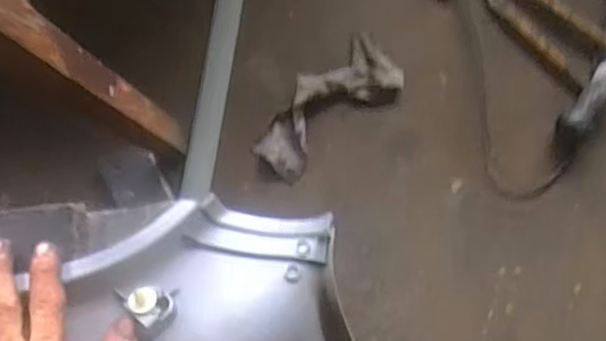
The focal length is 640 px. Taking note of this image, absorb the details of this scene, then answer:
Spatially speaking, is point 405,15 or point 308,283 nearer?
point 308,283

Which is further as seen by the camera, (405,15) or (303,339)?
(405,15)

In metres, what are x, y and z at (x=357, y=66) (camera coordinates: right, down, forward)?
(0.073, -0.140, 0.858)

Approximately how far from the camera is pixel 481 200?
85.1cm

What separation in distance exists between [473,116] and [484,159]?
60 millimetres

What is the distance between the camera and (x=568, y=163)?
2.799ft

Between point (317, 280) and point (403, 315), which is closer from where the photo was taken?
point (317, 280)

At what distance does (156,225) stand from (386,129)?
47.8 cm

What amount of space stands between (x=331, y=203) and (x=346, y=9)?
27.2cm

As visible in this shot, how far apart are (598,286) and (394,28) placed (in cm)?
44.0

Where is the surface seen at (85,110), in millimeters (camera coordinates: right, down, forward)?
(-282, -77, 824)

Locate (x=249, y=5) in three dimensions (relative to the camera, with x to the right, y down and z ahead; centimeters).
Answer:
(-7.4, -22.7, 87.6)

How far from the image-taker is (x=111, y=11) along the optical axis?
845mm

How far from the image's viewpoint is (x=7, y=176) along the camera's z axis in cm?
84.5

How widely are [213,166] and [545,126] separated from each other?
447 mm

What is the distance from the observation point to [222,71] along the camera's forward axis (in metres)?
0.87

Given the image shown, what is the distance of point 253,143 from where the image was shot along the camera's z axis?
0.86m

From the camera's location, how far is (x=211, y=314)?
16.68 inches

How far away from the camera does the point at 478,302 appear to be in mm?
847

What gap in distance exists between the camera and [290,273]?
0.43 meters

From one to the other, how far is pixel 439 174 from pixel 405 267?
132 mm
